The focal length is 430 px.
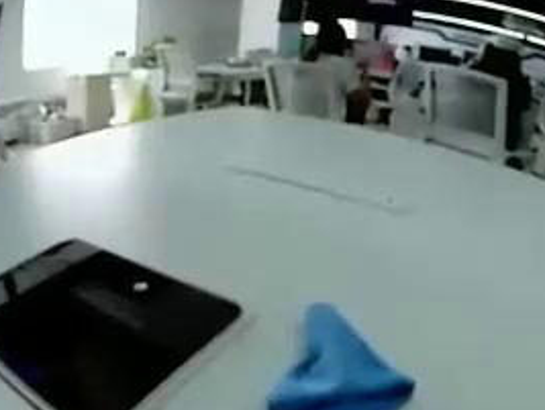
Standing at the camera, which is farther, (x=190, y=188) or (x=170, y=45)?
(x=170, y=45)

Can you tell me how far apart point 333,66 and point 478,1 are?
15.497 ft

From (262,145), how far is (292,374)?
646 millimetres

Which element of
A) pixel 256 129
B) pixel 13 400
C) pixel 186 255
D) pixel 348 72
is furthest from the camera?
pixel 348 72

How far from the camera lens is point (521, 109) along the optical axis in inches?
75.42

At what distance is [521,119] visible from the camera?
6.365 ft

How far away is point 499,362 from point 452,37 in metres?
6.41

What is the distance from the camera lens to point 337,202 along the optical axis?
0.57 m

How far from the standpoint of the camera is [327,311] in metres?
0.30

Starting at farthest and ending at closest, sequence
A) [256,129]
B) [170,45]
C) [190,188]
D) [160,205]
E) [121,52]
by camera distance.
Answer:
[121,52] > [170,45] > [256,129] > [190,188] > [160,205]

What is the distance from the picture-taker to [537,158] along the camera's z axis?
8.029 ft

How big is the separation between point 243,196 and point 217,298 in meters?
0.25

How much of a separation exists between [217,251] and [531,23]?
6.33 metres

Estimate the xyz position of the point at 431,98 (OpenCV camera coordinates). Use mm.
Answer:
(780, -568, 2036)

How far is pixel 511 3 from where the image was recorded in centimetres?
492.8

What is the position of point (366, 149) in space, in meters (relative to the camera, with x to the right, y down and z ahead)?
(0.197, -0.123, 0.905)

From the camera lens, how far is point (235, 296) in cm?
34.7

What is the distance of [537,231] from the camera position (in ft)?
1.88

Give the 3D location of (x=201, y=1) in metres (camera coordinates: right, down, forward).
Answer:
(-1.067, -3.140, 5.941)

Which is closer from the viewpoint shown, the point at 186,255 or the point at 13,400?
the point at 13,400

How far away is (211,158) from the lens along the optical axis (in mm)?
750

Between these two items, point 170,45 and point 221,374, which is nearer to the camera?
point 221,374

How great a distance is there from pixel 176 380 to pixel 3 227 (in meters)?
0.36
